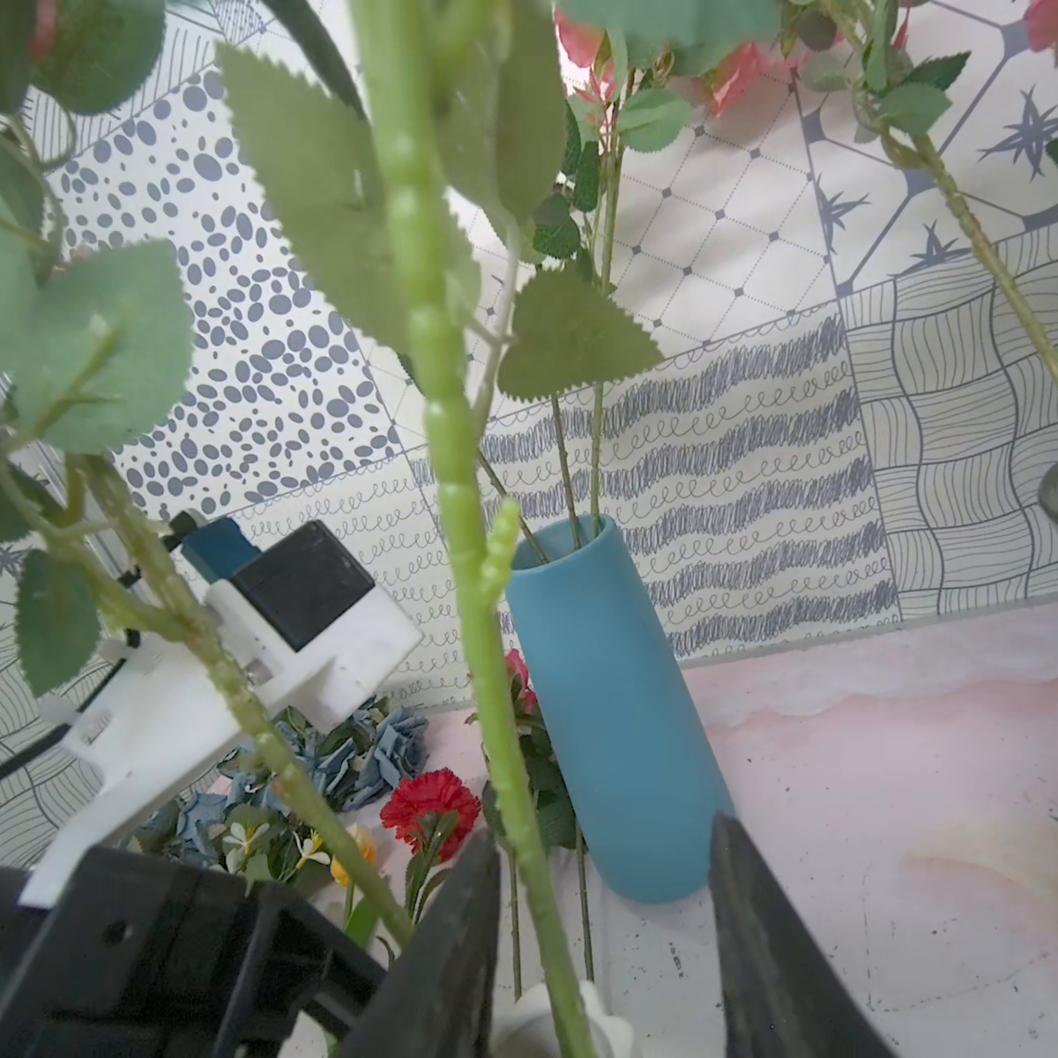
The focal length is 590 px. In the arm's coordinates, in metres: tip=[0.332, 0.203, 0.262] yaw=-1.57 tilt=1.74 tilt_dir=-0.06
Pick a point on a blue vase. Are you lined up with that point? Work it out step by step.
Blue vase: at (626, 729)
Where the gripper would land if lowered straight down: (601, 855)
Gap right in the image ≈ -0.029 m (as if seen from straight overhead; perspective puts the point's pixel right of the landing spot)
Gap up in the image ≈ 0.205 m
Image right, in the arm's axes = (cos(yaw), sin(yaw)) = (cos(-1.57), sin(-1.57)) = (0.001, -1.000)
Image up, in the arm's axes = (-sin(yaw), cos(yaw)) = (1.000, 0.001)
Move = gap right × image right + gap up × image up = -0.029 × (0.001, -1.000) + 0.205 × (1.000, 0.001) = (0.205, 0.029) m
Target = tip + move = (0.332, 0.203) + (0.205, 0.029) = (0.537, 0.232) m
Length of the move = √(0.205² + 0.029²) = 0.207 m
Lined up (within 0.02 m)? 0.207 ≥ 0.02, so no
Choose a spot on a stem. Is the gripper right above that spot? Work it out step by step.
Stem: at (985, 251)
Where the gripper would land if lowered straight down: (601, 855)
Gap right in the image ≈ 0.176 m
Gap up in the image ≈ 0.172 m
Image right, in the arm's axes = (cos(yaw), sin(yaw)) = (cos(-1.57), sin(-1.57)) = (0.001, -1.000)
Image up, in the arm's axes = (-sin(yaw), cos(yaw)) = (1.000, 0.001)
Move = gap right × image right + gap up × image up = 0.176 × (0.001, -1.000) + 0.172 × (1.000, 0.001) = (0.172, -0.176) m
Target = tip + move = (0.332, 0.203) + (0.172, -0.176) = (0.504, 0.027) m
Length of the move = √(0.172² + (-0.176)²) = 0.246 m
Lined up (within 0.02 m)? 0.246 ≥ 0.02, so no
